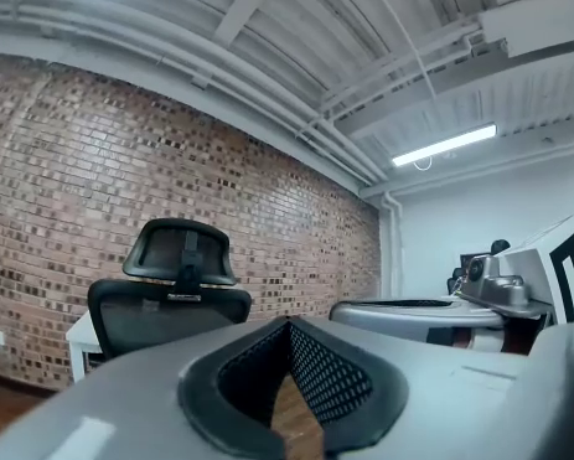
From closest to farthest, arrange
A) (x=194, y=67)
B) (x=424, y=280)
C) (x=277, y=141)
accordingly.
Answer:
1. (x=194, y=67)
2. (x=277, y=141)
3. (x=424, y=280)

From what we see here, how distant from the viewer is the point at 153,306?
424 millimetres

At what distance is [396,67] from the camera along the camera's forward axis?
110.4 cm

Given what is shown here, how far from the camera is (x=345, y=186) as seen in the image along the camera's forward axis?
267.2 cm

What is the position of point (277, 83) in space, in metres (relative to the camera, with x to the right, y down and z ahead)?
(-0.084, -1.211, 1.301)

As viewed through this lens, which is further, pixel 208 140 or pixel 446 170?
pixel 446 170

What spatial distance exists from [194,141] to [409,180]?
2828 mm

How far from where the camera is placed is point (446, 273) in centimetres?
228.4

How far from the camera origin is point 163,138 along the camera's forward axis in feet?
3.855

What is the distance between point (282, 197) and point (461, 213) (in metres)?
2.782

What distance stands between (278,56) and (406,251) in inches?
125.25

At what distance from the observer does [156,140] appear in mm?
1145

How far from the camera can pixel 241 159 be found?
161.6 cm

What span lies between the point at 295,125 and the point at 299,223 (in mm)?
1048

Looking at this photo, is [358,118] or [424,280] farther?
[424,280]

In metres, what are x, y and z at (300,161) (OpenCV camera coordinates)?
(0.162, -0.814, 2.134)

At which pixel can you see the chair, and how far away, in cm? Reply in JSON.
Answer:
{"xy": [170, 299], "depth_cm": 44.6}

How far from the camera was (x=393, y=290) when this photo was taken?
2.693 m
